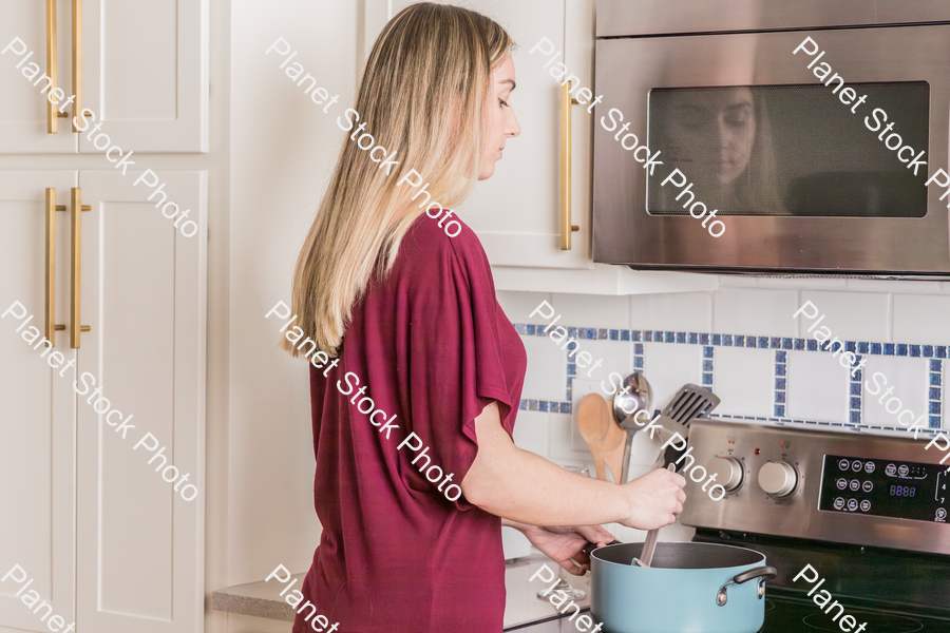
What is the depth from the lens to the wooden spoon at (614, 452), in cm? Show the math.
Opposite edges: (610, 411), (617, 484)
Physical size across the view ≈ 12.4 cm
Size in the image = √((617 - 610)² + (484 - 411)²) = 73 px
Focal length ≈ 2190 px
Depth = focal length · physical size / size in the image = 2190 · 12.4 / 73 = 372.0 cm
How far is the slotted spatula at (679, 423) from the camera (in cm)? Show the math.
Opposite edges: (709, 389), (653, 468)
Physical size across the view ≈ 16.3 cm
Size in the image = √((709 - 653)² + (468 - 389)²) = 97 px
Depth = focal length · physical size / size in the image = 2190 · 16.3 / 97 = 368.0 cm
